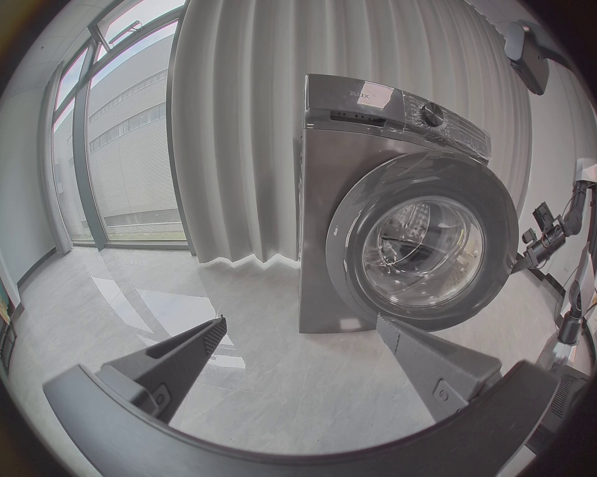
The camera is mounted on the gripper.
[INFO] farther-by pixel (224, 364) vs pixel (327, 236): 0.083 m
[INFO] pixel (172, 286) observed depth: 0.832 m
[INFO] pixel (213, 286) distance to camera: 0.873 m
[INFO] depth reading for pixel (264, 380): 0.452 m
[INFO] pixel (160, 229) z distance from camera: 1.193 m
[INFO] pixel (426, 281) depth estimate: 0.444 m
